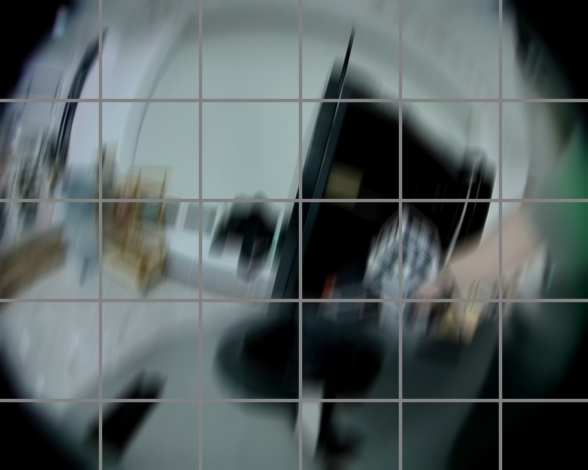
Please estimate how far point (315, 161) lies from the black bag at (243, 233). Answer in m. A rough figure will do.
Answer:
Approx. 0.84 metres
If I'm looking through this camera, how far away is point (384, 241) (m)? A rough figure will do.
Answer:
Approx. 0.16 metres
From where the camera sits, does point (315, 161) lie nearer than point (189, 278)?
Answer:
Yes
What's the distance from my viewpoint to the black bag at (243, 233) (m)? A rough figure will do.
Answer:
Approx. 0.92 metres
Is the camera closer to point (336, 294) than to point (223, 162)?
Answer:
Yes
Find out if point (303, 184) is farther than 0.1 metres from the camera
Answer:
Yes
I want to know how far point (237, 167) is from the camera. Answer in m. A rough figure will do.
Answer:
Approx. 0.97 metres
